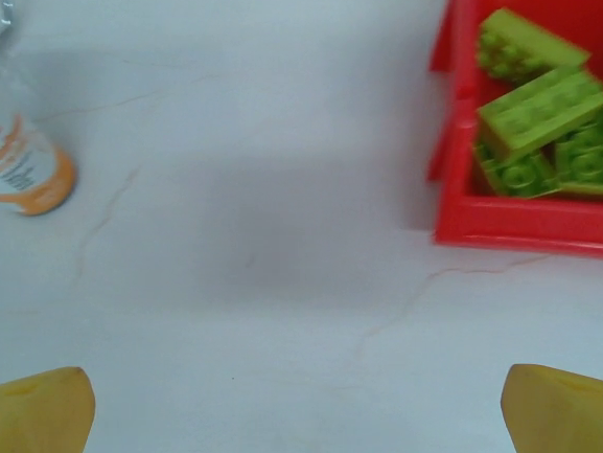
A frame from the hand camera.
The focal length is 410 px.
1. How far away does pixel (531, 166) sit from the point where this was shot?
~23.9 cm.
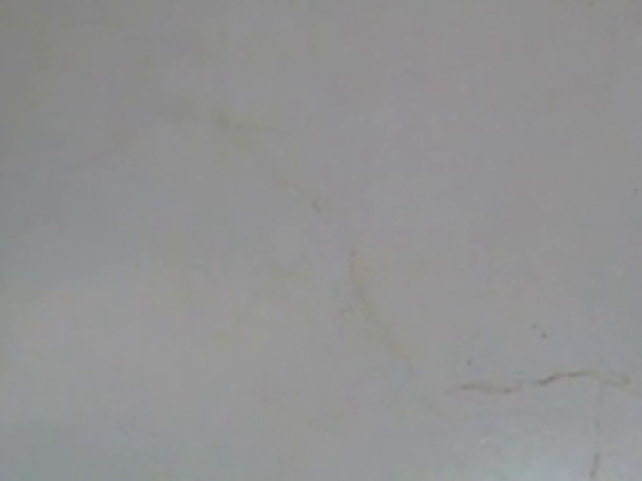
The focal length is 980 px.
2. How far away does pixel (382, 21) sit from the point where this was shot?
~23.7 cm.
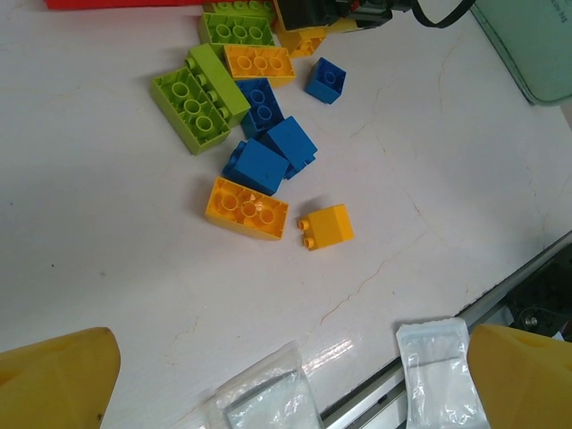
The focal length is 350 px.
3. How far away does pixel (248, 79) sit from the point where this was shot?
~30.3 cm.
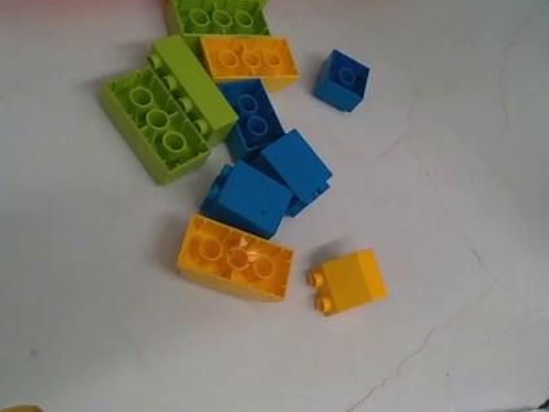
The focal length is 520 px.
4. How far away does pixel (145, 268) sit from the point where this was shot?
~29.0 cm.
